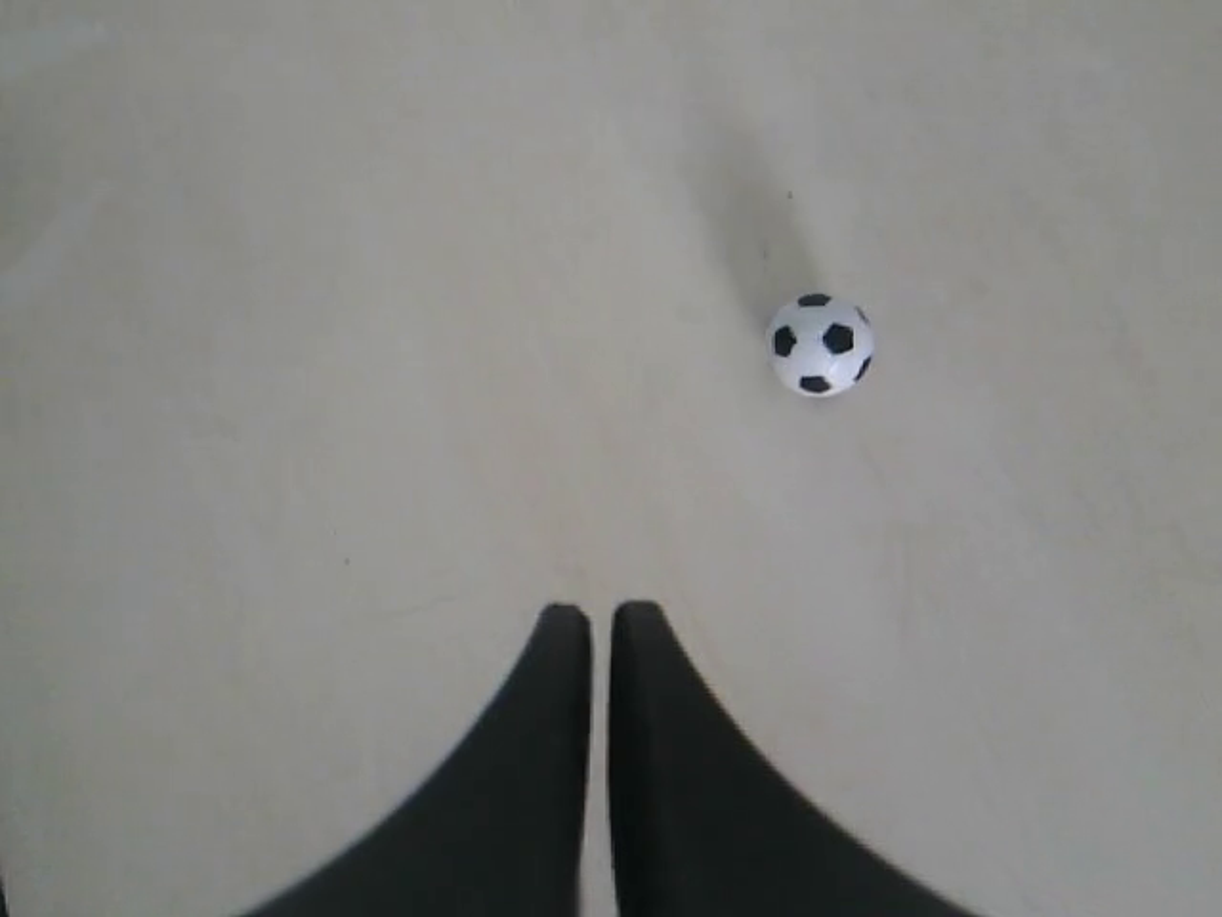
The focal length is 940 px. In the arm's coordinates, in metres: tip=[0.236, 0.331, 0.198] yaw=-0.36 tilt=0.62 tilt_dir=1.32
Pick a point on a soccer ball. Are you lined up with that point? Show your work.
Soccer ball: at (821, 339)
Going straight down, the gripper lands at: (635, 672)
Error right in the picture ≈ 0.060 m
Error up in the picture ≈ 0.106 m
Picture right, in the arm's axes = (cos(yaw), sin(yaw)) = (cos(-0.36), sin(-0.36)) = (0.936, -0.352)
Picture up, in the arm's axes = (-sin(yaw), cos(yaw)) = (0.352, 0.936)
Move = error right × picture right + error up × picture up = 0.060 × (0.936, -0.352) + 0.106 × (0.352, 0.936) = (0.093, 0.078) m
New position = tip + move = (0.236, 0.331) + (0.093, 0.078) = (0.329, 0.409) m
Distance to move = √(0.093² + 0.078²) = 0.121 m
Lined up (within 0.02 m)? 0.121 ≥ 0.02, so no
